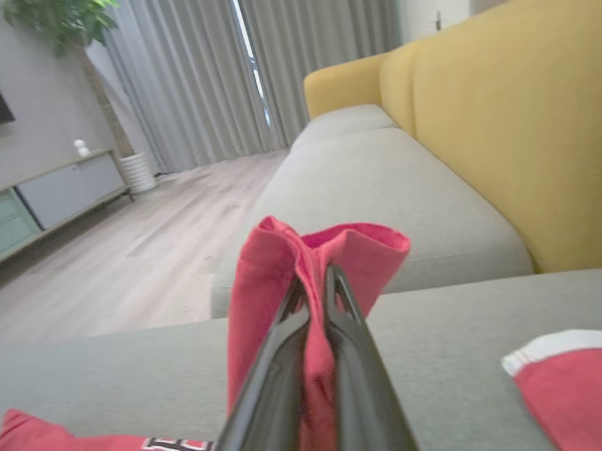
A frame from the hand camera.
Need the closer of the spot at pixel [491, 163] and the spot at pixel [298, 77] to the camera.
spot at pixel [491, 163]
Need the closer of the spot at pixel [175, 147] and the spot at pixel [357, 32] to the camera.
spot at pixel [357, 32]
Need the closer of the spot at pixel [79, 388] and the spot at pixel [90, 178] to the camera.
spot at pixel [79, 388]
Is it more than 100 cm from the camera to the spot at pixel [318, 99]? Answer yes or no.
Yes.
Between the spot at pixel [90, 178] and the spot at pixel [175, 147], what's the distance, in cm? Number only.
141
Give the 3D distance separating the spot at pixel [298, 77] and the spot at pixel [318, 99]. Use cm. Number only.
93
